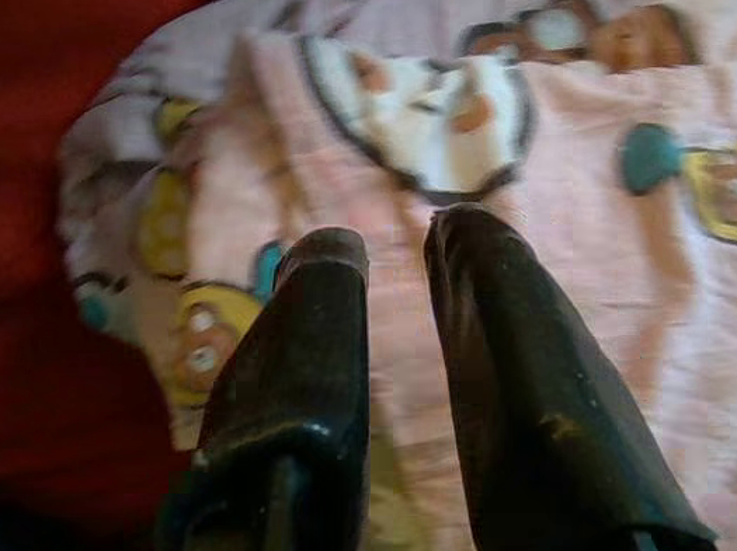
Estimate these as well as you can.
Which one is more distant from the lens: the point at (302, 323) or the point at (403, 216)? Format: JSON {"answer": "point at (403, 216)"}
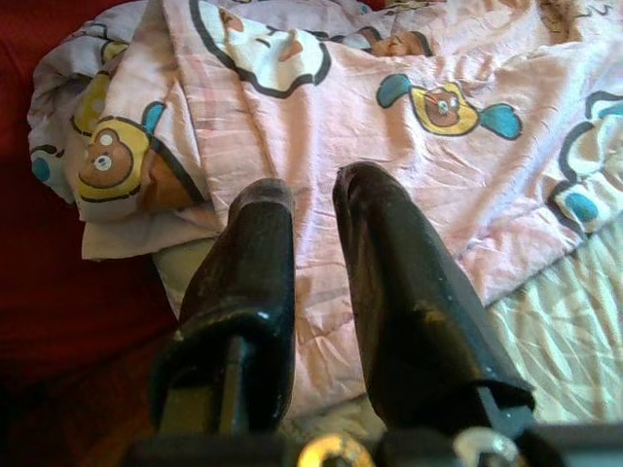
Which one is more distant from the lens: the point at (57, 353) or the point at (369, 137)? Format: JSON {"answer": "point at (57, 353)"}
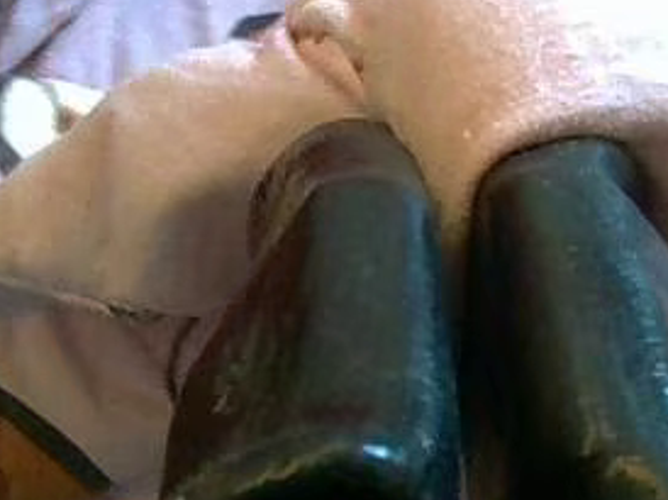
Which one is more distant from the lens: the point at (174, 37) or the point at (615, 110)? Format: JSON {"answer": "point at (174, 37)"}
